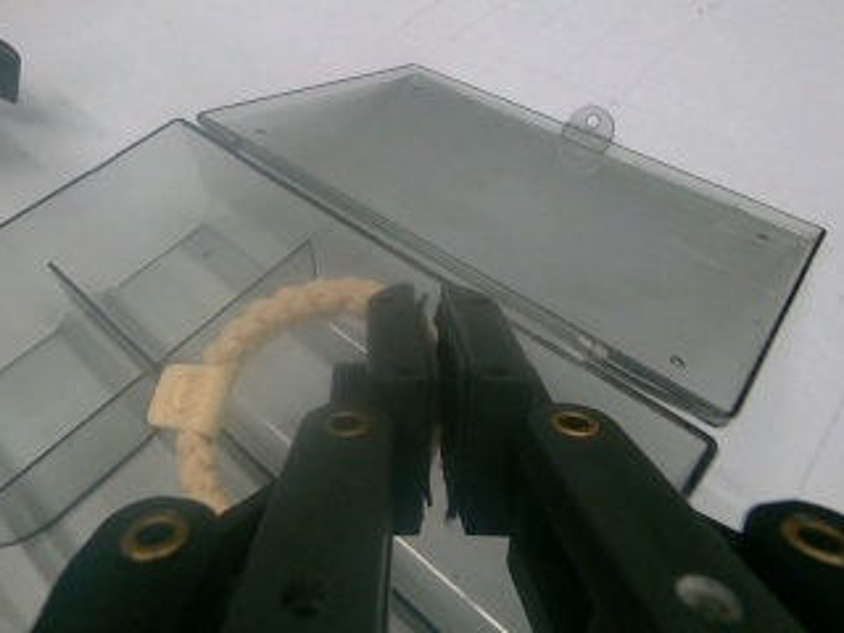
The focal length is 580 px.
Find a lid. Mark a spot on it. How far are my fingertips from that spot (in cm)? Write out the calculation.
Where the fingertips would meet: at (426, 349), depth ≈ 11.2 cm
Lid: at (639, 259), depth ≈ 19.8 cm
Forward = object depth - fingertip depth = 19.8 - 11.2 = 8.6 cm
Right of the fingertips ≈ 8.0 cm
Down from the fingertips ≈ -2.6 cm
Total distance = sqrt(forward^2 + right^2 + down^2) = sqrt(8.6^2 + 8.0^2 + (-2.6)^2) = 12.0 cm
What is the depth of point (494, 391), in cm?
7.6
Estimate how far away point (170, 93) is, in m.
0.277
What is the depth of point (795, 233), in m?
0.200
